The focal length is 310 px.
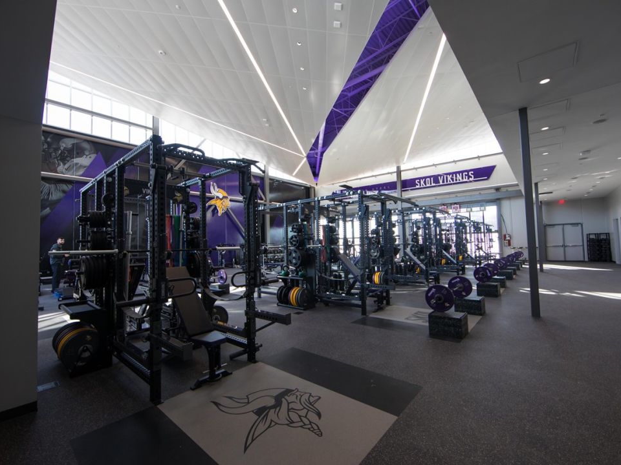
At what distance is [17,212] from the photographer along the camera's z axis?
226 cm

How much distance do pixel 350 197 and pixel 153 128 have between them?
998 centimetres

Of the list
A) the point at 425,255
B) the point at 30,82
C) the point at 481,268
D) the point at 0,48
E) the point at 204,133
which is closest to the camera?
the point at 0,48

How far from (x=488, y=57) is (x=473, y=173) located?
12.6 m

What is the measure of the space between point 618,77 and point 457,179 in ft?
39.0

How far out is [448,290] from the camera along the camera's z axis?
4134mm

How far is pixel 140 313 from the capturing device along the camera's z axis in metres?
3.36

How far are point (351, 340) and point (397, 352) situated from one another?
23.8 inches

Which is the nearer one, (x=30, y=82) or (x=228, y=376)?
(x=30, y=82)

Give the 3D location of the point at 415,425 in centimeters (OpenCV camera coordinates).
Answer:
(69, 127, 204)

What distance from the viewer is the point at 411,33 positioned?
6711 millimetres

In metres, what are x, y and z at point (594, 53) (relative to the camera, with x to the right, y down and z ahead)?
(2.98, -1.88, 3.26)

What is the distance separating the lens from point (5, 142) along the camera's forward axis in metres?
2.25

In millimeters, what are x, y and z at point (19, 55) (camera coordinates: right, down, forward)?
(-1604, -974, 1698)

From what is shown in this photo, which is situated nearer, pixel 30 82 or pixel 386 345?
pixel 30 82

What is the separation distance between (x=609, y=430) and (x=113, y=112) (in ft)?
47.5

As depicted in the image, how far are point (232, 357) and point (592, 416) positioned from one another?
9.57 ft

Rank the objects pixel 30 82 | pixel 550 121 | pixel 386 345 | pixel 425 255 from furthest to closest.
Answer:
pixel 425 255, pixel 550 121, pixel 386 345, pixel 30 82

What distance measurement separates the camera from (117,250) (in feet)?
10.1

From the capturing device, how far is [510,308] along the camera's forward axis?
525 centimetres

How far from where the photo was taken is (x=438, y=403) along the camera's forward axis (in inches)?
90.2

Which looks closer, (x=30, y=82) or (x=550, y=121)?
(x=30, y=82)

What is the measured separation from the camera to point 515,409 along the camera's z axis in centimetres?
222
